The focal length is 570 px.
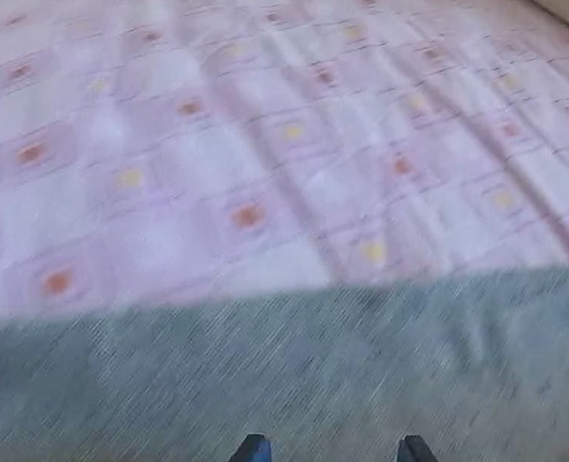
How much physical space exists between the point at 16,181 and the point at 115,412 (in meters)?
0.123

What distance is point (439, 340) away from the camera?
0.679 ft

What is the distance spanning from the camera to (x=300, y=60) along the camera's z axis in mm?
324

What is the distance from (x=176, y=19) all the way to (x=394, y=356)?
259 mm

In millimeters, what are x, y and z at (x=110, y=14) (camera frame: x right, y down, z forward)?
(-116, -146, 348)

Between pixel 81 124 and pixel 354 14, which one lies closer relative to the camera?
pixel 81 124

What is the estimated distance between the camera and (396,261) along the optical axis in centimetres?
23.0

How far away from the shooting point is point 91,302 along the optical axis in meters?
0.203

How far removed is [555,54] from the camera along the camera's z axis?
1.257ft

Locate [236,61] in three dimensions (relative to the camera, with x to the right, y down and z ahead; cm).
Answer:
(-2.8, -9.7, 31.6)

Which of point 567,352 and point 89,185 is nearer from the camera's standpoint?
point 567,352

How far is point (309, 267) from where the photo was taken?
0.224 m

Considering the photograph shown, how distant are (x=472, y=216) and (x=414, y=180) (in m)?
0.032

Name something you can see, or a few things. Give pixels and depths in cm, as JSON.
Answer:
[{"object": "pink patterned bed sheet", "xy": [151, 126], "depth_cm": 27.0}]

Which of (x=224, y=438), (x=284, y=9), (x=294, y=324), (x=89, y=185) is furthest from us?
(x=284, y=9)

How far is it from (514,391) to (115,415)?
0.144 meters

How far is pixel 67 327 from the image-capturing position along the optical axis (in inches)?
7.55

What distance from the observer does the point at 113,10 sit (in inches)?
13.85
